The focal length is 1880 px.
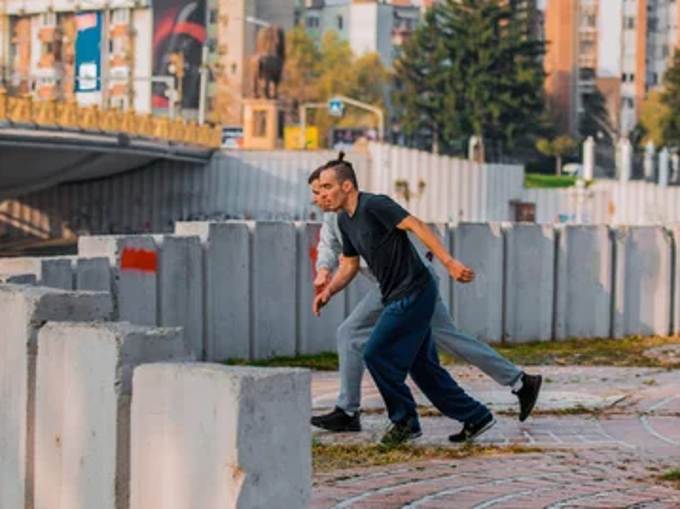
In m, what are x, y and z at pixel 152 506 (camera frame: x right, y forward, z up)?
(-0.65, 6.52, -0.87)

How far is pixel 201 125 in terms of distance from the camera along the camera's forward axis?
79.8 m

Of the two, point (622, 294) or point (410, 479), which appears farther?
point (622, 294)

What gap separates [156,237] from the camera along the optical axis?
54.1 ft

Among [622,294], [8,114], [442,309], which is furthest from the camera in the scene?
[8,114]

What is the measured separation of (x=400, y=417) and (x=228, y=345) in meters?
6.27

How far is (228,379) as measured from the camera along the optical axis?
610 cm

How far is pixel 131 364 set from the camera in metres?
6.80

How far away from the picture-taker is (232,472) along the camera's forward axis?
6098 mm

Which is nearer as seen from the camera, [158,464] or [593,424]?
[158,464]

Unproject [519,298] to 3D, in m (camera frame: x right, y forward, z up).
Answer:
(1.90, 19.80, -0.46)

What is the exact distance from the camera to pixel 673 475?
1001 cm

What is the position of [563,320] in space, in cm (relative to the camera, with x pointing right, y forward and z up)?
(240, 2007, -71)

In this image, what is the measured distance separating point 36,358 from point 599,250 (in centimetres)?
1324

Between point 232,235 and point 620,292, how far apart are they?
4.94 m

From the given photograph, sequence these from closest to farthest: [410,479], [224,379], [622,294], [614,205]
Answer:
[224,379], [410,479], [622,294], [614,205]

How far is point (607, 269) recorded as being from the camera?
2025 centimetres

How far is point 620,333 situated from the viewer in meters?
20.3

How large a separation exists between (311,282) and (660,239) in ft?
14.4

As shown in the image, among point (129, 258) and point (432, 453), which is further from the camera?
point (129, 258)

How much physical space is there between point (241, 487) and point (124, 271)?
33.0 feet

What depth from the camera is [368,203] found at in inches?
427

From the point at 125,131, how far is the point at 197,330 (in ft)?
167
